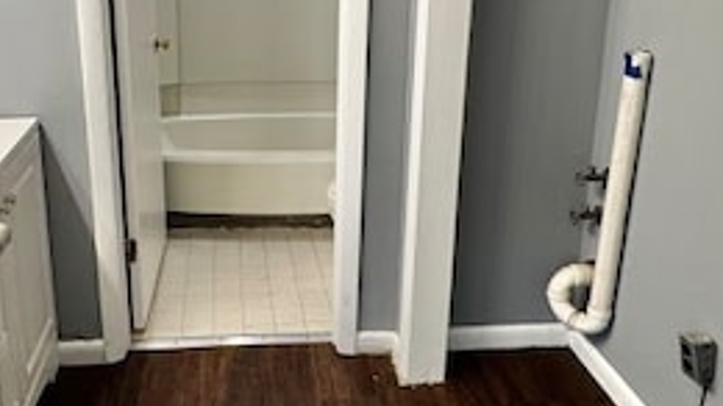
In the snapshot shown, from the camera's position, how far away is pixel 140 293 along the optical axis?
2.36 metres

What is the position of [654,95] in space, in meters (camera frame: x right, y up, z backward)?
(0.78, 0.31, -1.91)

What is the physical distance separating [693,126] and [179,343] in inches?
68.2

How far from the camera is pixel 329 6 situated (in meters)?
3.66

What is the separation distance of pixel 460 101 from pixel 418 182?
266mm

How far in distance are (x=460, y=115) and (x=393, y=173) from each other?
322 mm

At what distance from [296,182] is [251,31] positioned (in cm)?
100

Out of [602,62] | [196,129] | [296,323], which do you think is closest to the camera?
[602,62]

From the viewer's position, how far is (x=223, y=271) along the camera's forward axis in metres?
2.87

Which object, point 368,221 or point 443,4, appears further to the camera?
point 368,221

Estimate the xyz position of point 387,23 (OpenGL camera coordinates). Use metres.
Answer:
(0.07, 0.54, -1.96)

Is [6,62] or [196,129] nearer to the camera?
[6,62]

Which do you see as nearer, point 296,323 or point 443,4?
point 443,4

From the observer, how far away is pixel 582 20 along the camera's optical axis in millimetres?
2077

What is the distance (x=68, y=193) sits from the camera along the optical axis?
2019 millimetres

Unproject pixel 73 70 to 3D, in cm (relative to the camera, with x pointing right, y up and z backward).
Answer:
(-87, 40, -188)

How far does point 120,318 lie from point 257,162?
1137mm

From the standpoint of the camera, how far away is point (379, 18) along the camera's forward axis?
6.40 feet

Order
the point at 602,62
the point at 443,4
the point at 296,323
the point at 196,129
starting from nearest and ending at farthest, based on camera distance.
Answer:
the point at 443,4
the point at 602,62
the point at 296,323
the point at 196,129

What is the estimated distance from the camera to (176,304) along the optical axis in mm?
2604

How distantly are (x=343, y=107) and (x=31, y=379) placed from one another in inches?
47.0

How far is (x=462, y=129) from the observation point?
6.82ft

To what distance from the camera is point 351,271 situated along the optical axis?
2.25 m
